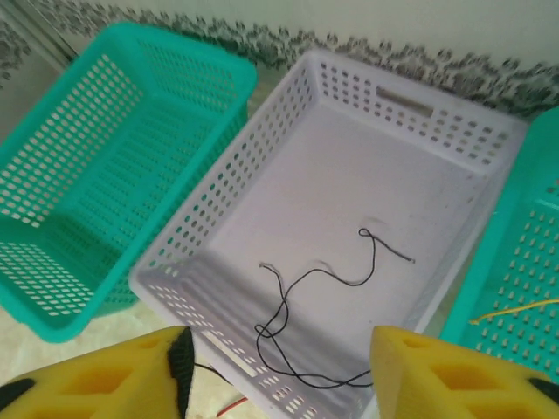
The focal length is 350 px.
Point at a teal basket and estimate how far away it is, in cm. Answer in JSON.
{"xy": [100, 165], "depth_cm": 51.0}
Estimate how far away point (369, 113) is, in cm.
42.3
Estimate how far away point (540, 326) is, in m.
0.319
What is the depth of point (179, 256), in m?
0.388
